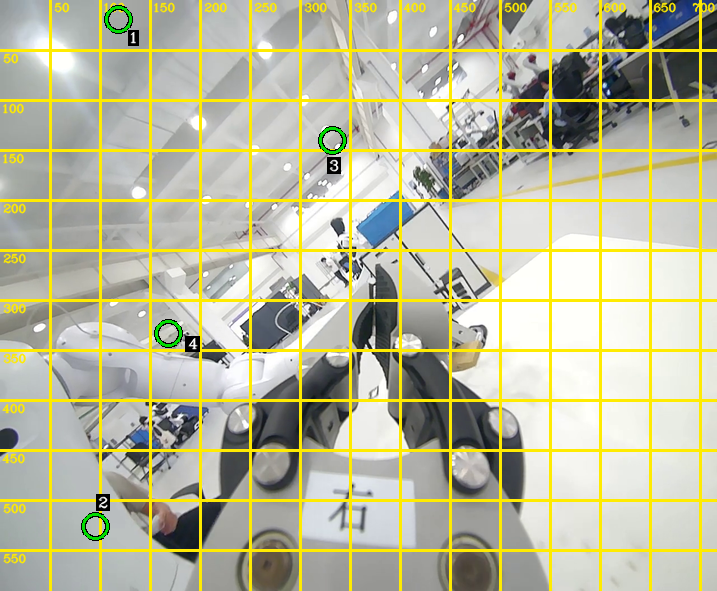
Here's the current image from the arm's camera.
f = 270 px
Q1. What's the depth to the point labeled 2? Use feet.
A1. 0.9 feet

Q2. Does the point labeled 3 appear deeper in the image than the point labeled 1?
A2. yep

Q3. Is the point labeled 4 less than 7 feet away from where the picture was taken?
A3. nope

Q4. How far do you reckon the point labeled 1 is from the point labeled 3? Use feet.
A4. 14.1 feet

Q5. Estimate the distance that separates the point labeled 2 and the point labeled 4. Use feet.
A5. 19.9 feet

